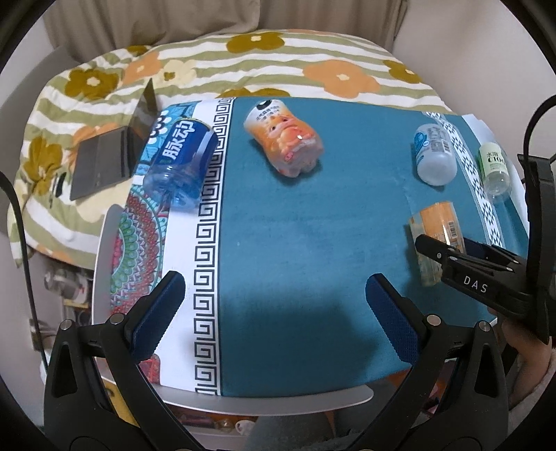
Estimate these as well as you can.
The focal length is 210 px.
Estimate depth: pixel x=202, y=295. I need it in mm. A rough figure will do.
189mm
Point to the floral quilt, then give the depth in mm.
x=243, y=59, 685mm
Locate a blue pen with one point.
I can't spot any blue pen.
